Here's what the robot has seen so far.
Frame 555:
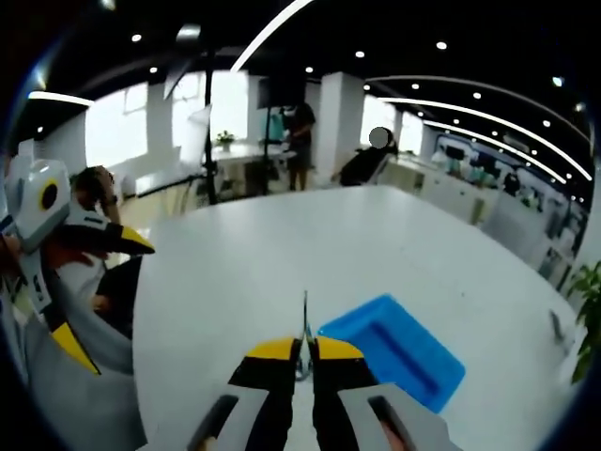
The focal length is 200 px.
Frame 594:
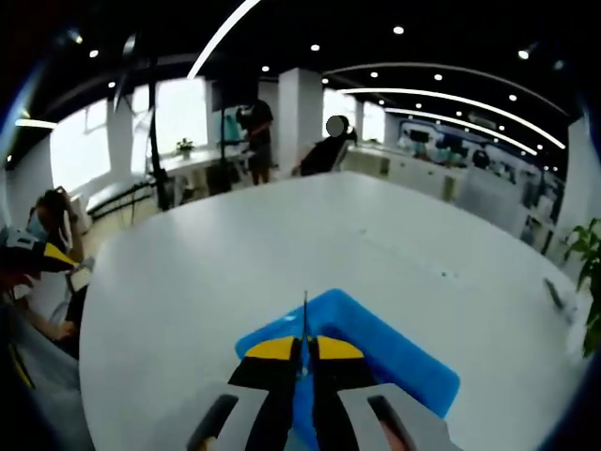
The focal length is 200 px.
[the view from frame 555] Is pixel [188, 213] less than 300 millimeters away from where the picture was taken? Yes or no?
No.
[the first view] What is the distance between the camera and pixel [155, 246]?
About 407 millimeters from the camera.
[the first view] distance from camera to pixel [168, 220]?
Estimated at 533 millimeters.
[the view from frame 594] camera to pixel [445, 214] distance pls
Estimated at 578 millimeters.
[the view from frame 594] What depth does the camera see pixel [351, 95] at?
Maybe 4133 millimeters.
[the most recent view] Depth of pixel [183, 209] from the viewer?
554 millimeters, roughly.
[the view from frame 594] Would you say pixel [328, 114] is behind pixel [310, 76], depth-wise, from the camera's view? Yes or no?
Yes.
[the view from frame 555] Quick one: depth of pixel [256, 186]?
Its depth is about 2533 millimeters.
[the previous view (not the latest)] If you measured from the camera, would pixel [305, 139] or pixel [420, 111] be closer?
It looks like pixel [305, 139] is nearer.
